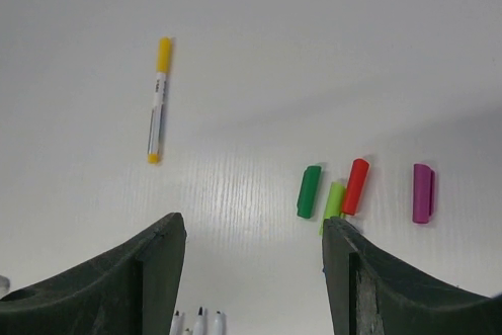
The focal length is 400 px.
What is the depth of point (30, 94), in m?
0.520
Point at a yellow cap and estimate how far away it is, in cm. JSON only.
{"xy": [165, 44], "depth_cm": 43.2}
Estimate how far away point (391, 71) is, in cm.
32.0
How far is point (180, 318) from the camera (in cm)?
33.5
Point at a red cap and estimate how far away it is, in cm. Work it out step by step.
Pixel: (360, 167)
Edges: (347, 214), (363, 158)
Size in pixels = √((363 - 347)² + (214 - 158)²) = 58 px
Physical size ≈ 4.3 cm
Distance = focal length × physical size / size in pixels = 400 × 4.3 / 58 = 29.7 cm
